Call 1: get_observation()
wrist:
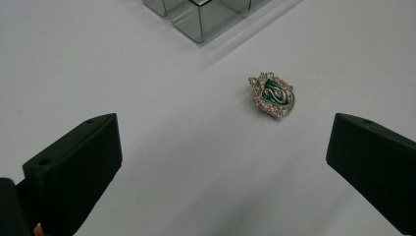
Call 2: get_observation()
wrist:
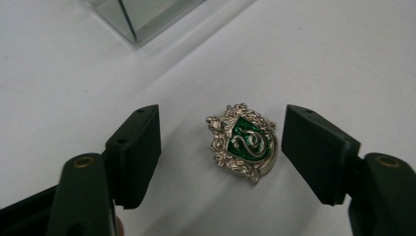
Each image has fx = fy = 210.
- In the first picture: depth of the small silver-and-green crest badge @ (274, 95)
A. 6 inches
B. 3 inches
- A. 6 inches
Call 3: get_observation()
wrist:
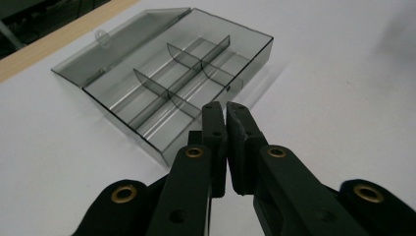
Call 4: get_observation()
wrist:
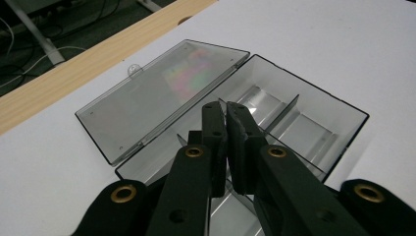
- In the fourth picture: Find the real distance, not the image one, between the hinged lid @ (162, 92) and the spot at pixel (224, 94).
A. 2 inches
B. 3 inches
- B. 3 inches
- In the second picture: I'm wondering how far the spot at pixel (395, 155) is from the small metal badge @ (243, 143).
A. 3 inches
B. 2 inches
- A. 3 inches
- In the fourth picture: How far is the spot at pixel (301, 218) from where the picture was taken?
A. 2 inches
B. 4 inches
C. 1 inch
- A. 2 inches
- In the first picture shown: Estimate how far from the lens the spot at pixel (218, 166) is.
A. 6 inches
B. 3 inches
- A. 6 inches
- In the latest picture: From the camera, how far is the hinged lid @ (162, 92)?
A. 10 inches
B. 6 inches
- A. 10 inches
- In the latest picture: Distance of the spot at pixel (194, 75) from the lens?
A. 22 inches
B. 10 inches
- B. 10 inches
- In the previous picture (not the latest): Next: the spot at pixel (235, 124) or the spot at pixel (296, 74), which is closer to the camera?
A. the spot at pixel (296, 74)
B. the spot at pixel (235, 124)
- B. the spot at pixel (235, 124)
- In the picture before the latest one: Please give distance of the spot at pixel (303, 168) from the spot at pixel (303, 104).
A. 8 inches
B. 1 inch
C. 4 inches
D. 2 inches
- A. 8 inches
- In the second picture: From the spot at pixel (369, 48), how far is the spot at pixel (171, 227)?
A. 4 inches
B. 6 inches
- B. 6 inches
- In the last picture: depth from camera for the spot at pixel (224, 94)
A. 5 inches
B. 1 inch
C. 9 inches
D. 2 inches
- C. 9 inches
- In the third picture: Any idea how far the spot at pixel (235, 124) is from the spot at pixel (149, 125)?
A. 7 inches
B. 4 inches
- A. 7 inches
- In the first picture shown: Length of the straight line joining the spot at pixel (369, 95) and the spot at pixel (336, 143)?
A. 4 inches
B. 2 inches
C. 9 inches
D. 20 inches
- A. 4 inches
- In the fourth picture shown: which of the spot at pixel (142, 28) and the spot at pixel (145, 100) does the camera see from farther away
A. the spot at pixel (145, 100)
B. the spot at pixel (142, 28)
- B. the spot at pixel (142, 28)
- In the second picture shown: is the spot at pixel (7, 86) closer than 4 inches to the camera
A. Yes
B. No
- B. No
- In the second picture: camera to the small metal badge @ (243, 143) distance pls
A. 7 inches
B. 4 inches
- B. 4 inches
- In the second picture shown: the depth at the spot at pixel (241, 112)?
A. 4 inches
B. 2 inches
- A. 4 inches
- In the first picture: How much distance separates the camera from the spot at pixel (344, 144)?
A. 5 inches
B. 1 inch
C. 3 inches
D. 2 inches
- C. 3 inches
